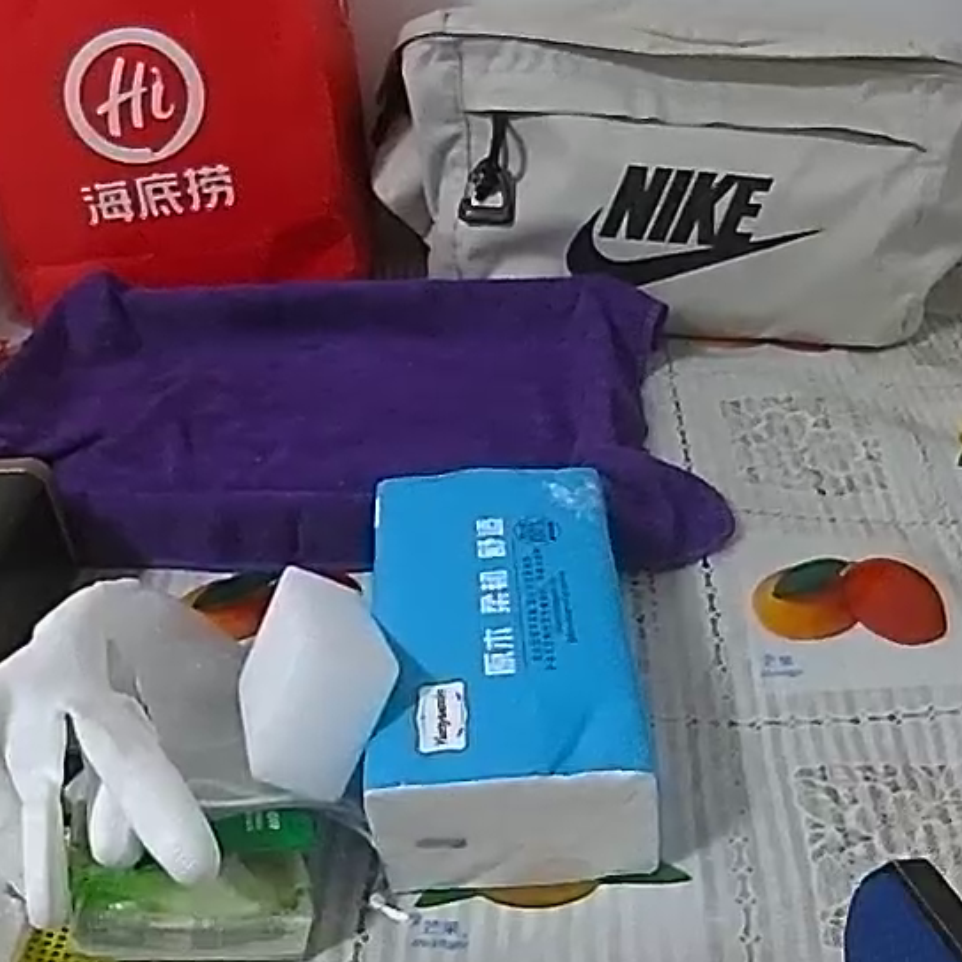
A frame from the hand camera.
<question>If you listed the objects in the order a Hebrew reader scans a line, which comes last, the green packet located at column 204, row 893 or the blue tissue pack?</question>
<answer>the green packet</answer>
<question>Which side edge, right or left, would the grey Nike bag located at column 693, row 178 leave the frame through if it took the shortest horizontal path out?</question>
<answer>right</answer>
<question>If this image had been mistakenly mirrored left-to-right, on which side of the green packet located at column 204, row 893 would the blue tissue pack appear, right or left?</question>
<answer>left</answer>
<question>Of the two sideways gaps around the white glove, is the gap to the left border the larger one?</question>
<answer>no</answer>
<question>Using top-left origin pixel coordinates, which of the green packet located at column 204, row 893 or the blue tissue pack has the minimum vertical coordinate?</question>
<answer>the blue tissue pack</answer>
